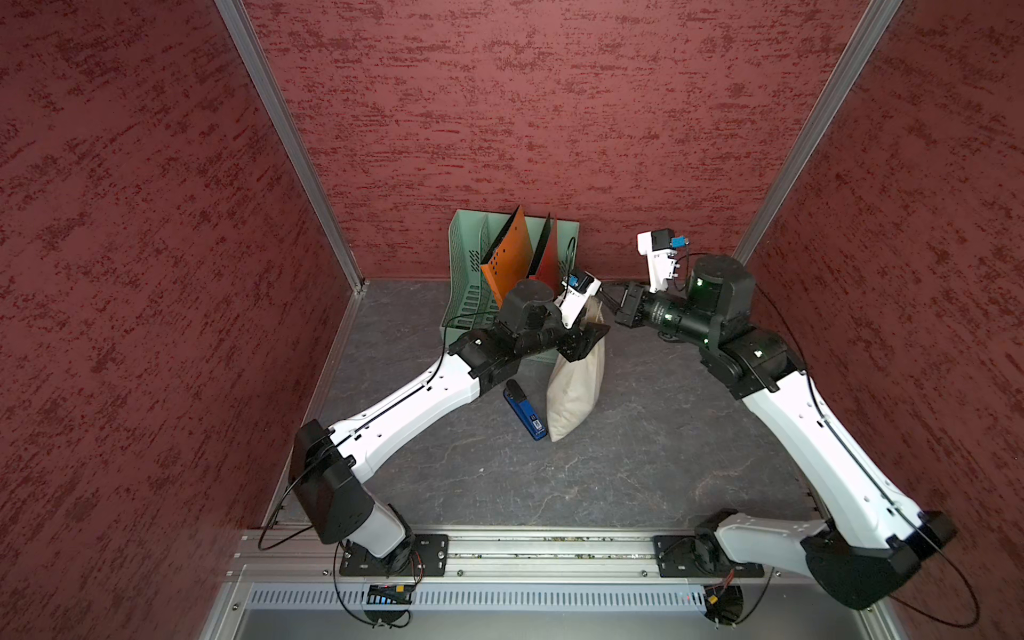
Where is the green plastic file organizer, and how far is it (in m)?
(471, 235), 1.050 m
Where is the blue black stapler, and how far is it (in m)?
(523, 408), 0.913 m
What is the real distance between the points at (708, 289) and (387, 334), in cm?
89.3
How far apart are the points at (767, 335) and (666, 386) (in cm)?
55.8
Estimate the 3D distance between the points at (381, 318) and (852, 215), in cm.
117.7
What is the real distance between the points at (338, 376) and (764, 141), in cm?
121.4
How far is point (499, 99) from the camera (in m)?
0.841
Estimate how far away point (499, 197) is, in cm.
103.3
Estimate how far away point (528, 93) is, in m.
0.829
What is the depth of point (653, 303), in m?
0.553
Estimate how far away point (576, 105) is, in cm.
85.1
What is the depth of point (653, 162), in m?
0.957
